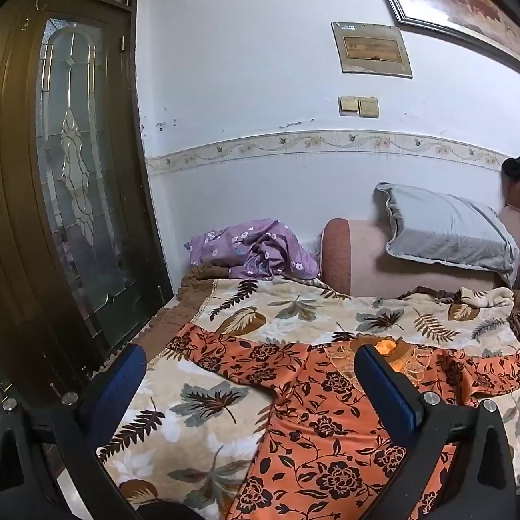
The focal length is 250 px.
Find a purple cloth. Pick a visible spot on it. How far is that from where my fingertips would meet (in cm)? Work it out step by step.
Where the fingertips would meet: at (248, 339), depth ≈ 13.1 cm
Purple cloth: at (261, 248), depth ≈ 82.8 cm
Ahead = object depth − fingertip depth = 82.8 − 13.1 = 69.7 cm
Right of the fingertips ≈ 4.4 cm
Down from the fingertips ≈ -12.7 cm
Straight-line distance = √(ahead² + right² + down²) = √(69.7² + 4.4² + (-12.7)²) = 71.0 cm
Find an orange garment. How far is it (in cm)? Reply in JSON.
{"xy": [326, 455], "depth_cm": 32.2}
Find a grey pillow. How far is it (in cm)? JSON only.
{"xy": [435, 228], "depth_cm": 60.4}
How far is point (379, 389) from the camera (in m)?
0.080
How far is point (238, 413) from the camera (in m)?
0.430
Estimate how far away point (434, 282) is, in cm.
67.2
